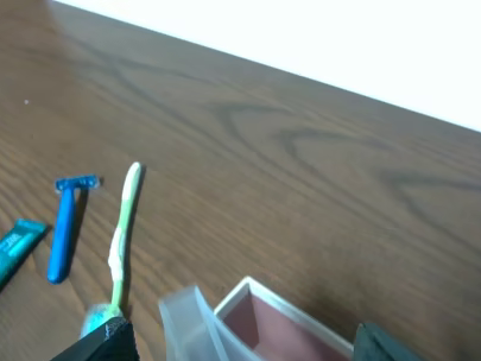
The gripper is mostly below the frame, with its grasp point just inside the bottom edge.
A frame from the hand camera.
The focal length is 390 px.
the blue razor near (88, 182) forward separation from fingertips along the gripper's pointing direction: 0.280 m.
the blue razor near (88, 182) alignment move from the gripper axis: 0.148 m to the left; 0.058 m down.
